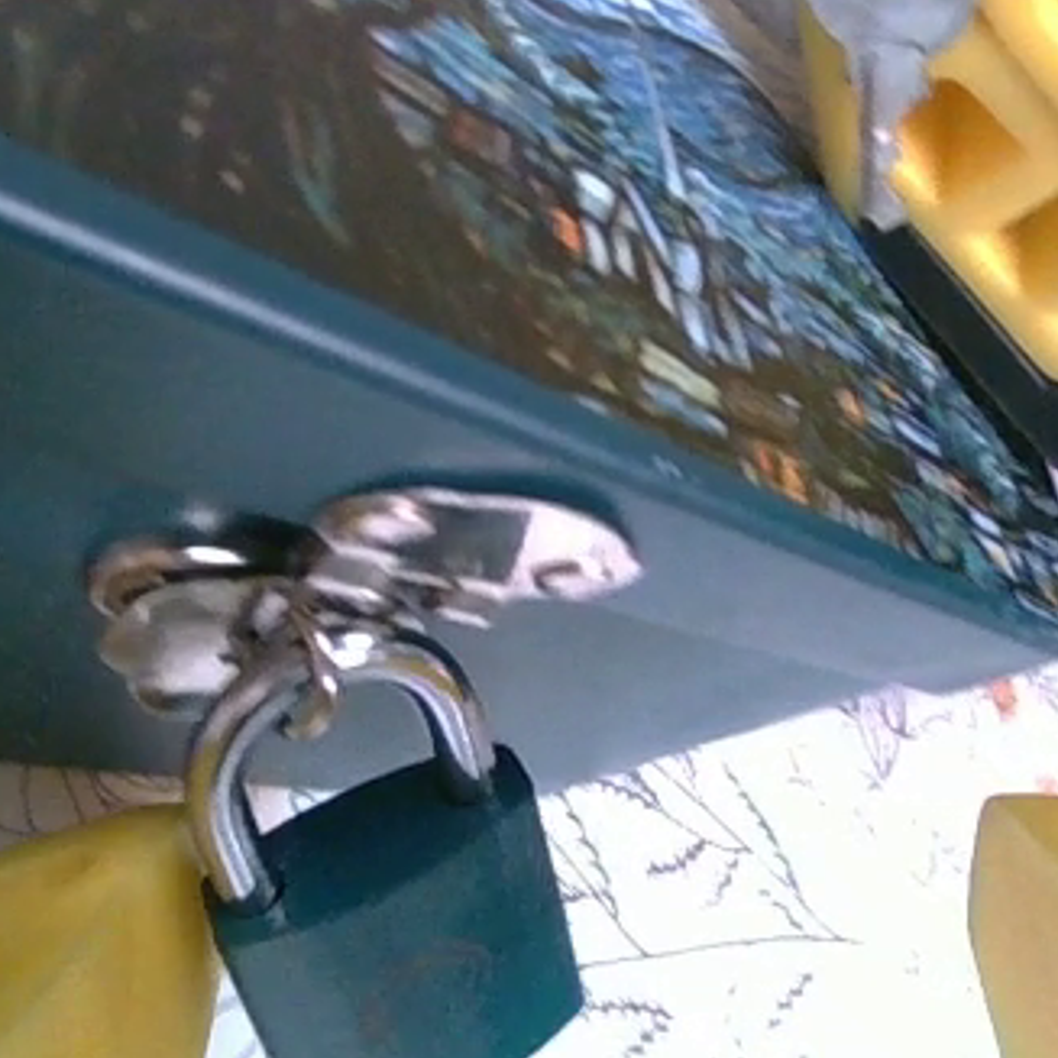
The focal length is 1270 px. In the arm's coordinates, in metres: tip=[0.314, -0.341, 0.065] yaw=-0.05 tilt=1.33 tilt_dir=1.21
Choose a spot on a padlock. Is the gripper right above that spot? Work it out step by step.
Padlock: at (389, 926)
Spot straight below the gripper: (569, 865)
Offset right in the image ≈ -0.015 m
Offset up in the image ≈ -0.009 m
Image right, in the arm's axes = (cos(yaw), sin(yaw)) = (cos(-0.05), sin(-0.05)) = (0.999, -0.050)
Image up, in the arm's axes = (-sin(yaw), cos(yaw)) = (0.050, 0.999)
Move = offset right × image right + offset up × image up = -0.015 × (0.999, -0.050) + (-0.009) × (0.050, 0.999) = (-0.015, -0.008) m
New position = tip + move = (0.314, -0.341) + (-0.015, -0.008) = (0.299, -0.349) m
Distance to move = √((-0.015)² + (-0.008)²) = 0.017 m
Lined up (within 0.02 m)? 0.017 < 0.02, so yes
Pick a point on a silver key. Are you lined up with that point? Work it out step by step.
Silver key: at (894, 17)
Spot straight below the gripper: (569, 865)
Offset right in the image ≈ -0.015 m (as if seen from straight overhead; perspective puts the point's pixel right of the landing spot)
Offset up in the image ≈ 0.051 m
Image right, in the arm's axes = (cos(yaw), sin(yaw)) = (cos(-0.05), sin(-0.05)) = (0.999, -0.050)
Image up, in the arm's axes = (-sin(yaw), cos(yaw)) = (0.050, 0.999)
Move = offset right × image right + offset up × image up = -0.015 × (0.999, -0.050) + 0.051 × (0.050, 0.999) = (-0.012, 0.052) m
New position = tip + move = (0.314, -0.341) + (-0.012, 0.052) = (0.302, -0.289) m
Distance to move = √((-0.012)² + 0.052²) = 0.053 m
Lined up (within 0.02 m)? 0.053 ≥ 0.02, so no
